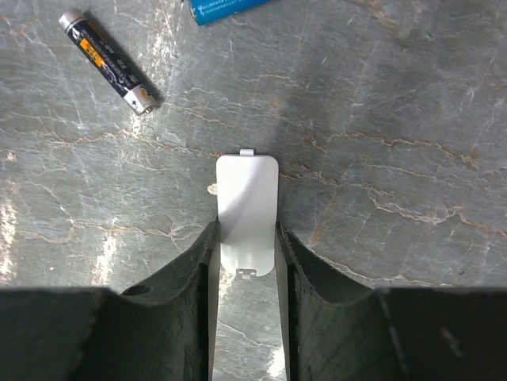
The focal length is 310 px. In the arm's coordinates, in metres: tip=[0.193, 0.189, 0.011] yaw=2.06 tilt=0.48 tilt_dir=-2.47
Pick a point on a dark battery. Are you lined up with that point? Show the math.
Dark battery: pixel (80, 31)
Spot straight below the gripper: (247, 228)
Offset right in the image ≈ -0.060 m
Offset up in the image ≈ 0.085 m
Image right, in the arm's axes = (cos(yaw), sin(yaw)) = (cos(2.06), sin(2.06)) = (-0.470, 0.883)
Image up, in the arm's axes = (-sin(yaw), cos(yaw)) = (-0.883, -0.470)
Move = offset right * image right + offset up * image up = -0.060 * (-0.470, 0.883) + 0.085 * (-0.883, -0.470) = (-0.047, -0.093) m
New position = tip + move = (0.193, 0.189) + (-0.047, -0.093) = (0.146, 0.096) m
Length of the move = sqrt((-0.047)^2 + (-0.093)^2) = 0.104 m
Lined up (within 0.02 m)? 0.104 >= 0.02, so no
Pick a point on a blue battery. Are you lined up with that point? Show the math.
Blue battery: pixel (207, 11)
Spot straight below the gripper: (247, 228)
Offset right in the image ≈ -0.012 m
Offset up in the image ≈ 0.091 m
Image right, in the arm's axes = (cos(yaw), sin(yaw)) = (cos(2.06), sin(2.06)) = (-0.470, 0.883)
Image up, in the arm's axes = (-sin(yaw), cos(yaw)) = (-0.883, -0.470)
Move = offset right * image right + offset up * image up = -0.012 * (-0.470, 0.883) + 0.091 * (-0.883, -0.470) = (-0.075, -0.053) m
New position = tip + move = (0.193, 0.189) + (-0.075, -0.053) = (0.118, 0.136) m
Length of the move = sqrt((-0.075)^2 + (-0.053)^2) = 0.092 m
Lined up (within 0.02 m)? 0.092 >= 0.02, so no
